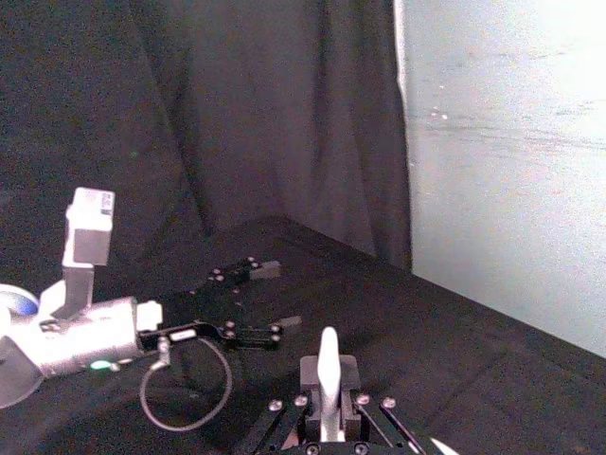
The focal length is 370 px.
farther-by the surface at (x=344, y=74) vs the surface at (x=567, y=140) = 0.190 m.
the surface at (x=581, y=412) z distance from camera = 0.341 m.
camera-to-surface at (x=419, y=316) distance = 0.492 m.
the surface at (x=450, y=265) distance from lens = 0.897 m.
the surface at (x=156, y=47) distance from viewpoint = 0.666 m.
